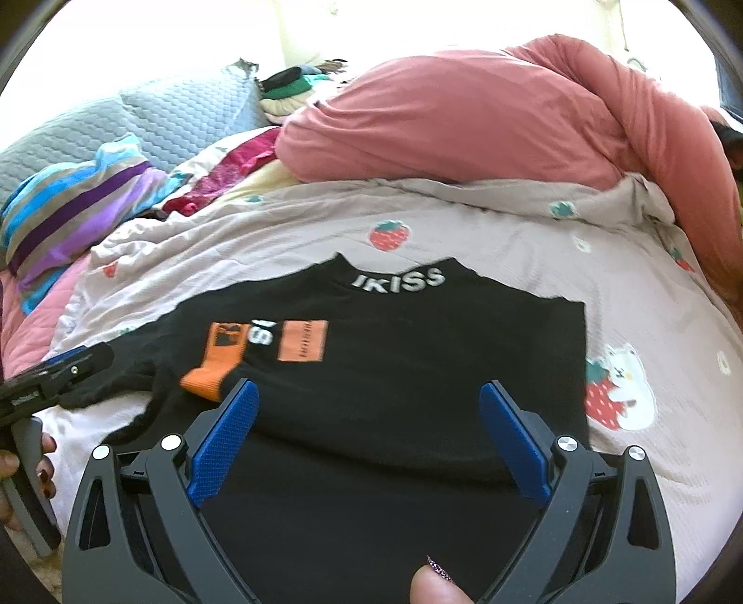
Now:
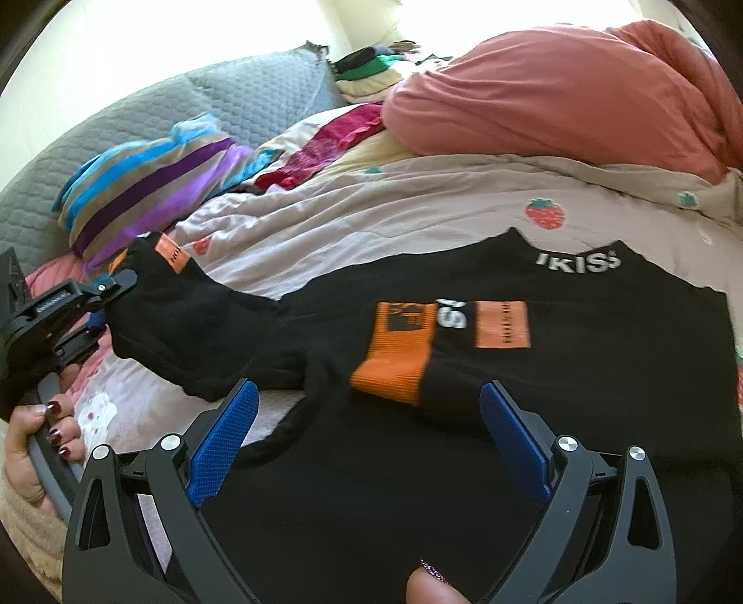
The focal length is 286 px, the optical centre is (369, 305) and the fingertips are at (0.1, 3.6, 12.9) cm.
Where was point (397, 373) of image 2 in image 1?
[208, 379]
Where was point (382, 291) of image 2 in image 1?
[222, 313]
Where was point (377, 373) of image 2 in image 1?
[197, 379]
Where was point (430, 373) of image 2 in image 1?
[228, 381]
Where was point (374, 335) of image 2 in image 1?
[206, 349]
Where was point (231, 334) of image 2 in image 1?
[116, 348]
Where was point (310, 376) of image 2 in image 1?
[157, 380]
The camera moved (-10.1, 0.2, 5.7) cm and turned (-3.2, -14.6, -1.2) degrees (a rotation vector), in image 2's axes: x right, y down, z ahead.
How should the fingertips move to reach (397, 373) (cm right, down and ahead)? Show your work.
In image 1: (208, 379)
Lens distortion: too large to triangulate
Depth by eye ≈ 18.9 cm
Right of the camera = (x − centre x) × depth / focal length = (397 − 369) × 18.9 / 286 = 1.9 cm
Down from the camera = (y − centre y) × depth / focal length = (373 − 305) × 18.9 / 286 = 4.5 cm
Offset = (right, down, depth) − fingertips = (1.9, 4.5, 18.9) − (0.1, 3.6, 12.9) = (1.8, 0.9, 6.0) cm
If I closed now, would that point be between the fingertips? no
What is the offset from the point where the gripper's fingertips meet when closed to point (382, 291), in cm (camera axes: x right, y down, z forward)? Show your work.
In image 1: (222, 313)
Lens distortion: too large to triangulate
Depth by eye ≈ 26.8 cm
Right of the camera = (x − centre x) × depth / focal length = (382 − 369) × 26.8 / 286 = 1.2 cm
Down from the camera = (y − centre y) × depth / focal length = (291 − 305) × 26.8 / 286 = -1.3 cm
Offset = (right, down, depth) − fingertips = (1.2, -1.3, 26.8) − (0.1, 3.6, 12.9) = (1.1, -4.9, 13.9) cm
If I closed now, would that point be between the fingertips? no
